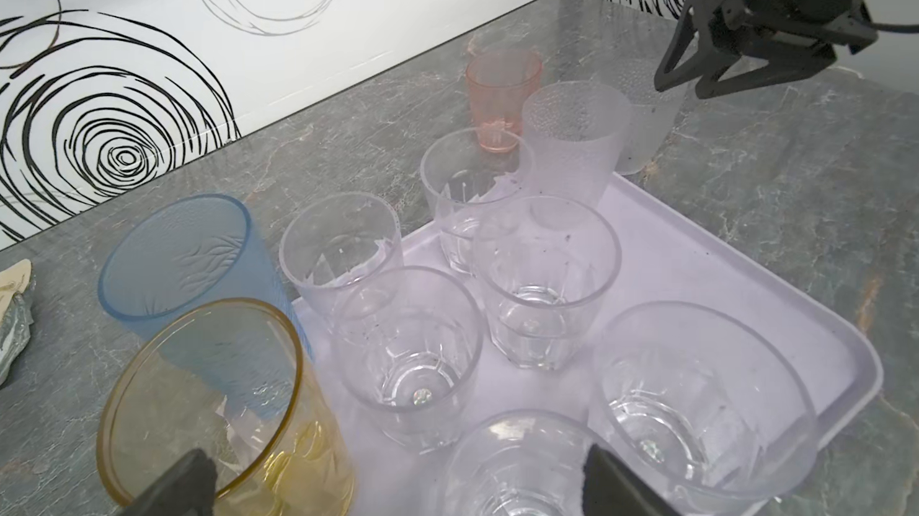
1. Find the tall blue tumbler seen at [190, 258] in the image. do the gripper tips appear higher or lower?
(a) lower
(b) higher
(a) lower
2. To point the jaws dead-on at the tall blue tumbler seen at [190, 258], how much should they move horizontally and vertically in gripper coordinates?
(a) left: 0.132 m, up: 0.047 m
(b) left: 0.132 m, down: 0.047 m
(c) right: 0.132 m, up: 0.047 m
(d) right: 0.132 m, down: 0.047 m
(b) left: 0.132 m, down: 0.047 m
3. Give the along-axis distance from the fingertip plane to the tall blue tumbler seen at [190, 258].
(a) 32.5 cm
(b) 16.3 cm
(b) 16.3 cm
